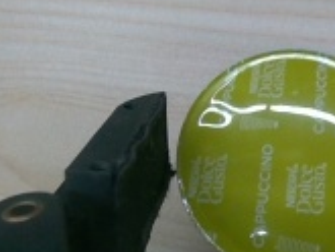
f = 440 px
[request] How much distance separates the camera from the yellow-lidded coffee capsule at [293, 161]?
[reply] About 8.2 centimeters
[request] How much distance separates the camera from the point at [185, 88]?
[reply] About 14.7 centimeters
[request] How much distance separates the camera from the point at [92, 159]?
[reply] About 7.4 centimeters
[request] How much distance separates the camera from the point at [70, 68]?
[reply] About 16.1 centimeters
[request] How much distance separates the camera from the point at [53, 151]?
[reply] About 15.3 centimeters
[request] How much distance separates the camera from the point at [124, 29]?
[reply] About 16.1 centimeters
